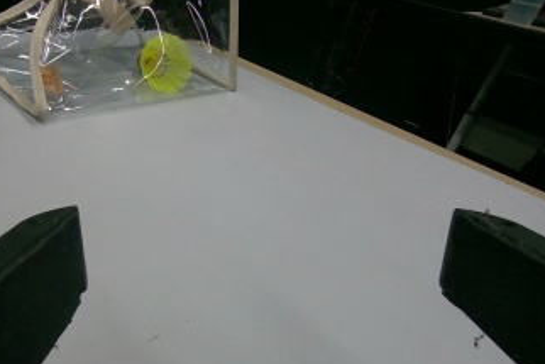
1. Suppose I mirror this picture across its horizontal axis. Would the yellow shuttlecock then appear on the left or right?
Left.
2. Rotate the picture 90 degrees clockwise: which edge, top or bottom, is the bag at (75, 51) now closer to?
Top.
